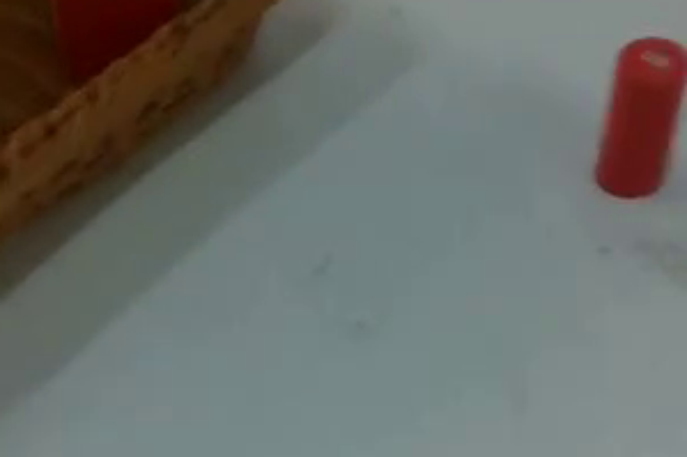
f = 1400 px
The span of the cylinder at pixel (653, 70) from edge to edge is 2.7 cm.
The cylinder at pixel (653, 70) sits 53.2 cm from the camera.
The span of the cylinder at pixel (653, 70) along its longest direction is 6.4 cm.
